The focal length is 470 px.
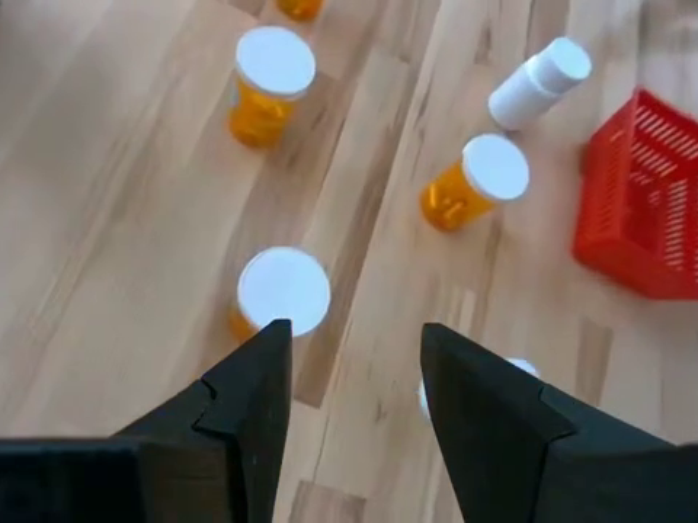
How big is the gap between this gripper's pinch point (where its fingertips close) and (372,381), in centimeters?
19.8

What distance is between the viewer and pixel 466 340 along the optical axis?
0.313 ft

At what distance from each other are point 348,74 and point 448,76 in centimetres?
9.3

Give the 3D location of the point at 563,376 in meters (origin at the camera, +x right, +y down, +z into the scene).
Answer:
(0.157, 0.085, 0.354)

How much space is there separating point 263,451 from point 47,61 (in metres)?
0.311

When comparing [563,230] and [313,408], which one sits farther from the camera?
[563,230]

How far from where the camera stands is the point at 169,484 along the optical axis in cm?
3.9

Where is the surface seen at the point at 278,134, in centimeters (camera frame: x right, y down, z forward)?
(-4.7, -8.4, 31.1)

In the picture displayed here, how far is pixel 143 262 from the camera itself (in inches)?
10.55

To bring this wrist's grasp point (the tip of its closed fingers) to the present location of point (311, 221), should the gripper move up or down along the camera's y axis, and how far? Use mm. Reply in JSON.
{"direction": "up", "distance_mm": 47}

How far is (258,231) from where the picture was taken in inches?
11.79

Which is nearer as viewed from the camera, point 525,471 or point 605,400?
point 525,471

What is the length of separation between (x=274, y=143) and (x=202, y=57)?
0.259 ft

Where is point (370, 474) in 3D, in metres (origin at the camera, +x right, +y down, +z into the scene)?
(0.012, 0.128, 0.282)

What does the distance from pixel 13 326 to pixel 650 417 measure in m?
0.439

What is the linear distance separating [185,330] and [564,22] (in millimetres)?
468

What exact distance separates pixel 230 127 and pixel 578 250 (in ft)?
0.925

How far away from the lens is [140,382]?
0.249 meters

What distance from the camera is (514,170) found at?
11.93 inches

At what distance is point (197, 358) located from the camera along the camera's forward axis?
0.264m

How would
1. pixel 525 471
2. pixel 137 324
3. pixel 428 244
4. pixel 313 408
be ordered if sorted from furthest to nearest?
pixel 428 244 > pixel 313 408 > pixel 137 324 > pixel 525 471

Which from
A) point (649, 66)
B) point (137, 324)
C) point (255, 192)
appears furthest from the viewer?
point (649, 66)

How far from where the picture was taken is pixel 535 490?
0.205ft

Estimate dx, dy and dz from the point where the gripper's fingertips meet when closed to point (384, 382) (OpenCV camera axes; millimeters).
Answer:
(19, 57, 192)

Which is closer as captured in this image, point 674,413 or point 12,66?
point 12,66

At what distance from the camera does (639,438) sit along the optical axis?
61 millimetres

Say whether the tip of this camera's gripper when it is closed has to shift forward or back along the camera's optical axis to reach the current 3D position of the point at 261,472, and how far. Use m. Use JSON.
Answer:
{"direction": "back", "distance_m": 0.036}
